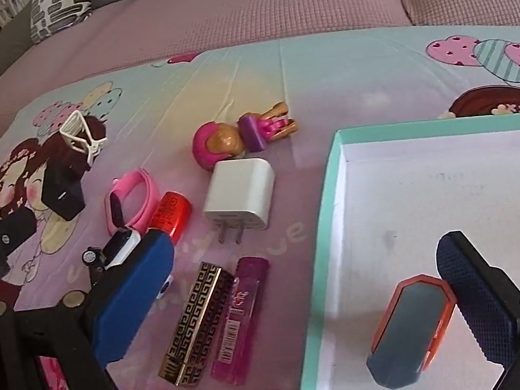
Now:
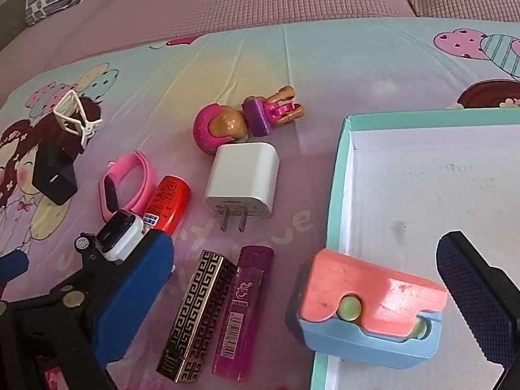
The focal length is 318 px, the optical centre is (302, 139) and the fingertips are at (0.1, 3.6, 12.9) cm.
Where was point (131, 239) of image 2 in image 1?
[131, 247]
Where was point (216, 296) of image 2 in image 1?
[214, 305]
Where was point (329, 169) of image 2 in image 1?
[320, 182]
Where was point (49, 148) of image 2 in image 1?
[57, 166]
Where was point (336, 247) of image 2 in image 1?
[326, 257]
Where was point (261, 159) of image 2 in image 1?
[255, 174]
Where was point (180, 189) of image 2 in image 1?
[180, 204]
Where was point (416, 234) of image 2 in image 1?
[406, 242]
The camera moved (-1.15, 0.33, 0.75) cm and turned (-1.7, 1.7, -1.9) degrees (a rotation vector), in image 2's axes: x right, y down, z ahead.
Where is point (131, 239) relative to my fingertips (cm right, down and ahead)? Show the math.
In image 1: (131, 247)
Lens distortion: too large to triangulate
Estimated depth ≈ 15.7 cm
Right of the camera ≈ -9.8 cm
Down from the camera ≈ 5.7 cm
From the fingertips = (right, down, depth) - fingertips = (-9.8, 5.7, 15.7) - (0.1, 3.6, 12.9) = (-9.9, 2.1, 2.8) cm
If I closed now, would that point be between the fingertips? no
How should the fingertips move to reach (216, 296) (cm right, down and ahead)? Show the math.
In image 1: (214, 305)
Lens distortion: too large to triangulate
Estimated depth ≈ 15.7 cm
Right of the camera ≈ -4.8 cm
Down from the camera ≈ 8.8 cm
From the fingertips = (right, down, depth) - fingertips = (-4.8, 8.8, 15.7) - (0.1, 3.6, 12.9) = (-4.9, 5.2, 2.8) cm
If I closed now, would that point be between the fingertips? no
